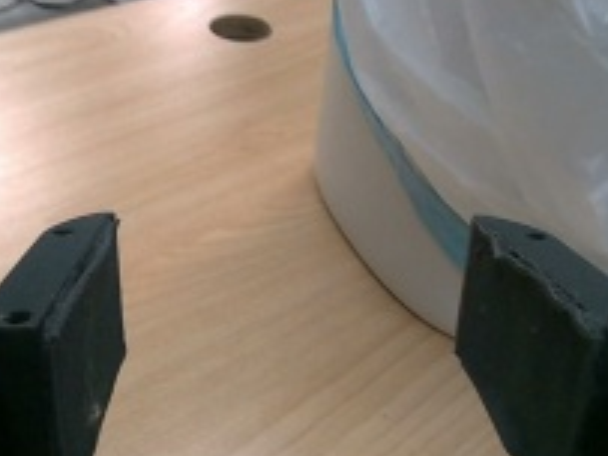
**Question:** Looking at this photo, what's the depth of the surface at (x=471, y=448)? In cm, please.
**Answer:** It's about 25.8 cm away.

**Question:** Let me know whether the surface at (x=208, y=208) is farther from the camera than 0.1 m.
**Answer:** yes

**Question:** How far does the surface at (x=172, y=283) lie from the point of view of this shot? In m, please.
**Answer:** Somewhere near 0.303 m.

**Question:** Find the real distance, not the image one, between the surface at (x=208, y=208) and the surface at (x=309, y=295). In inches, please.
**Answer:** Somewhere around 3.1 in.

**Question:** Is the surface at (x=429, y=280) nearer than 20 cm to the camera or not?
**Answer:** no

